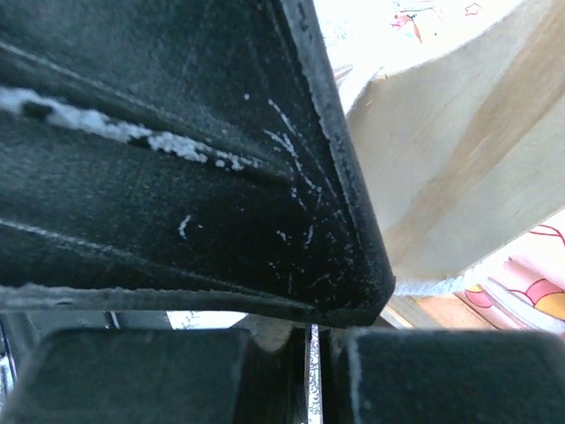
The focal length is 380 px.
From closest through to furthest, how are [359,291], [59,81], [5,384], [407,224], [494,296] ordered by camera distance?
1. [59,81]
2. [359,291]
3. [407,224]
4. [494,296]
5. [5,384]

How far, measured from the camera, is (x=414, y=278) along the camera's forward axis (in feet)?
0.469

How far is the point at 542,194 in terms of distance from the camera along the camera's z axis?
8.1 cm

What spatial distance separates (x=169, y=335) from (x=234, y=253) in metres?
0.028

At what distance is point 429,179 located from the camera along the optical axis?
10.3 cm

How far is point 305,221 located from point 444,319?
0.419 ft

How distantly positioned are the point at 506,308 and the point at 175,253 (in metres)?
0.149

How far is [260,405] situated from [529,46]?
0.233 ft

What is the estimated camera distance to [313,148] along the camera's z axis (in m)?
0.058

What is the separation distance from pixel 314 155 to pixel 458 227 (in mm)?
70

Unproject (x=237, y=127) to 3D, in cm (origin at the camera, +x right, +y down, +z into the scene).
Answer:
(-0.6, -1.1, 5.3)

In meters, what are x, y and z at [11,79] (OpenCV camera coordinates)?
(-0.028, -0.014, 0.043)

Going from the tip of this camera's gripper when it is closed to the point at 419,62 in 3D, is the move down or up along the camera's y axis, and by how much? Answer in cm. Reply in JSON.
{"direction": "up", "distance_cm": 5.3}

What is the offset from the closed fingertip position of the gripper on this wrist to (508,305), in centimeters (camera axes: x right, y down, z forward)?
(8.1, 1.9, 0.2)

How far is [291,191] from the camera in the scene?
0.060m

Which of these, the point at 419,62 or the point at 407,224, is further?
the point at 407,224

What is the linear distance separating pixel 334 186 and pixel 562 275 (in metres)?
0.107

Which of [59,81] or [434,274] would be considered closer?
[59,81]

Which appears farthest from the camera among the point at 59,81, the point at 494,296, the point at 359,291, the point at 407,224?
the point at 494,296

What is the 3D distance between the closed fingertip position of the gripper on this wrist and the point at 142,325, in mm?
186

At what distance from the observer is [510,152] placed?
0.079 m

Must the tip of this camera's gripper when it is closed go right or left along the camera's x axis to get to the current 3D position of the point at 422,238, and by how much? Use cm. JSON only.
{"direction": "right", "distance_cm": 3.4}

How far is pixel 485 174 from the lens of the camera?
8.8cm

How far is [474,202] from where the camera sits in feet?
0.319

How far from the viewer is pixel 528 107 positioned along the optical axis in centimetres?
7.0

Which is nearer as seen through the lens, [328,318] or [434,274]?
[328,318]

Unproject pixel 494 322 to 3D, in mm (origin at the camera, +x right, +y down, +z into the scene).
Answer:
(93, 49, 159)
